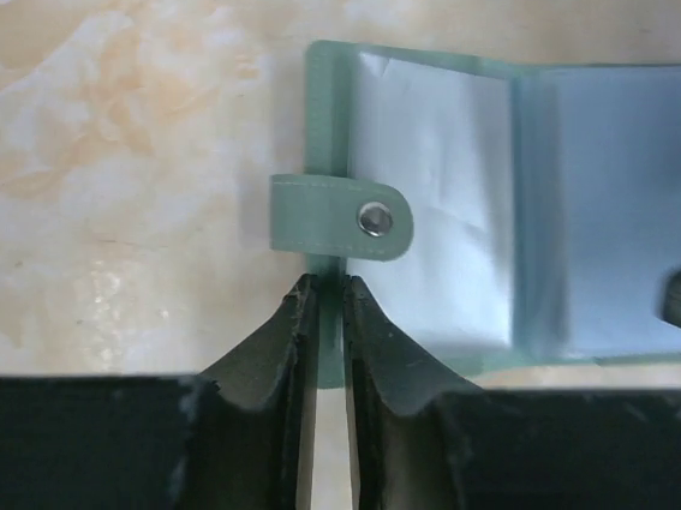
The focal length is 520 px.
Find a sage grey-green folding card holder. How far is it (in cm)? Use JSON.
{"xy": [503, 186], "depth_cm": 17.2}
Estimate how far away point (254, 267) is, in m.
0.177
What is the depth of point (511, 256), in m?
0.172
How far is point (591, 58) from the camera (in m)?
0.182
